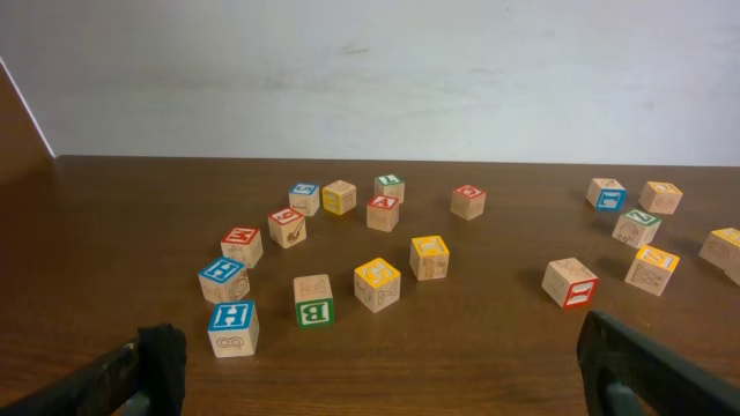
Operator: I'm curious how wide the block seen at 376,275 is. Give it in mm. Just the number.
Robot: 44
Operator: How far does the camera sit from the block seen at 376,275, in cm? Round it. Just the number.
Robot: 33
